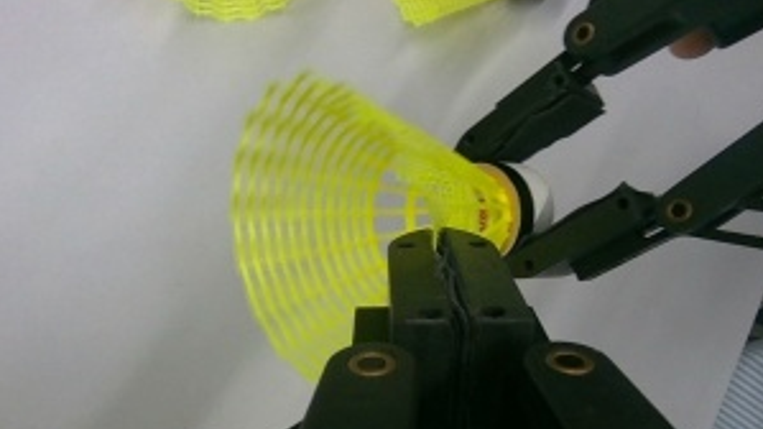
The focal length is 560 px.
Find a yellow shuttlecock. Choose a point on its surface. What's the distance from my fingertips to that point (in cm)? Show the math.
Where the fingertips would meet: at (447, 308), depth ≈ 11.2 cm
Yellow shuttlecock: at (348, 177), depth ≈ 13.4 cm
Forward = object depth - fingertip depth = 13.4 - 11.2 = 2.2 cm
Right of the fingertips ≈ -2.2 cm
Down from the fingertips ≈ -3.1 cm
Distance = √(forward² + right² + down²) = √(2.2² + (-2.2)² + (-3.1)²) = 4.4 cm
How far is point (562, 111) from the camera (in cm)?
14.2
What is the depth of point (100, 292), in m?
0.207
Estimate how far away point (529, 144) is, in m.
0.154
